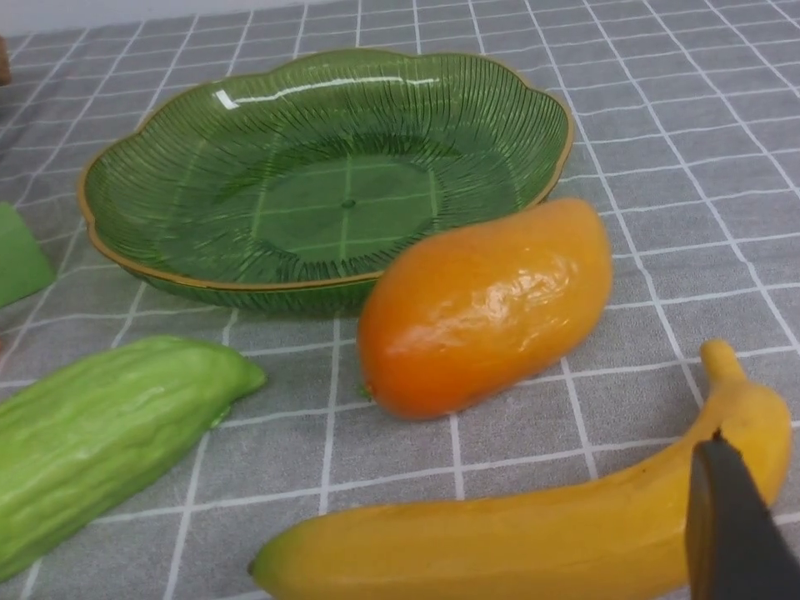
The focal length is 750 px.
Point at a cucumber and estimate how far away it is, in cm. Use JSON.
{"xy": [82, 450], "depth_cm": 24.5}
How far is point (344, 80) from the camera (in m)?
0.47
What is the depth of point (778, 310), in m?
0.33
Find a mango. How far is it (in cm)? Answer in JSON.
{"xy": [487, 304], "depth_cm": 26.8}
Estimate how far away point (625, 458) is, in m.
0.27
